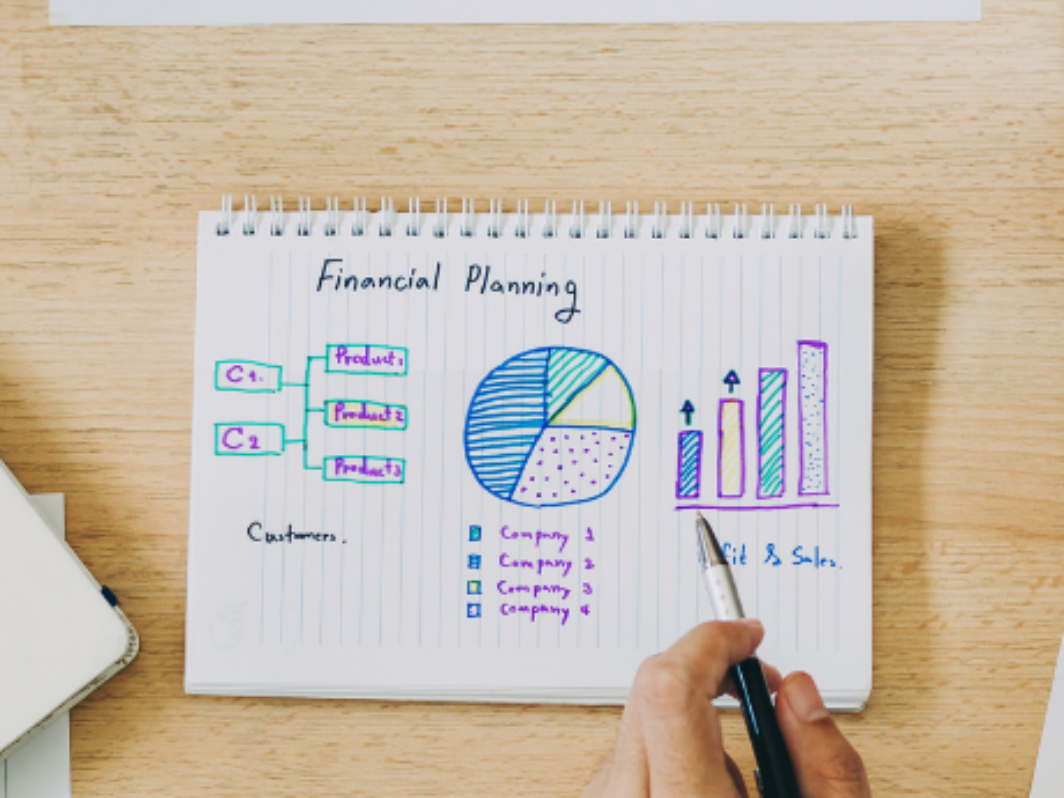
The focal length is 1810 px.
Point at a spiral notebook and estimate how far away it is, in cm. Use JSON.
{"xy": [523, 442], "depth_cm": 56.6}
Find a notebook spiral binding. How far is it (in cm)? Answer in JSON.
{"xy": [523, 218], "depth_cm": 57.6}
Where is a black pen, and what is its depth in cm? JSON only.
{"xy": [769, 752], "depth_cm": 48.9}
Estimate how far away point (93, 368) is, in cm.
58.0
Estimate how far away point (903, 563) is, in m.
0.57
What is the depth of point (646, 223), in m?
0.57
